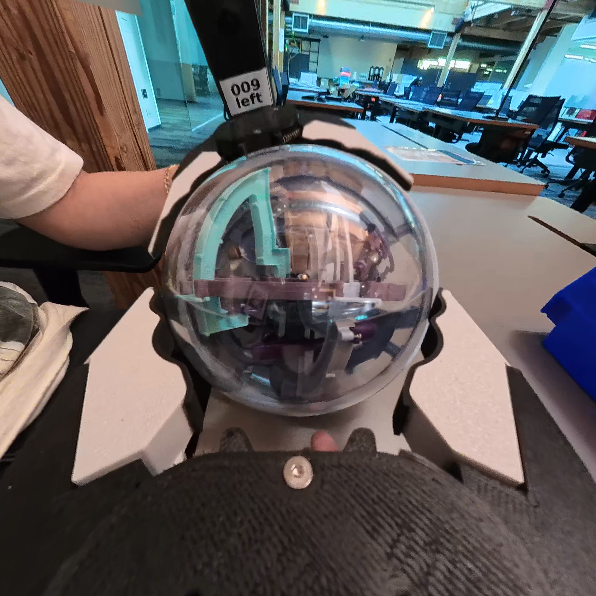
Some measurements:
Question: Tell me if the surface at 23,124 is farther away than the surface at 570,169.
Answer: no

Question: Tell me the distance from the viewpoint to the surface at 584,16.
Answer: about 4.7 m

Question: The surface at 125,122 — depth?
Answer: about 0.6 m

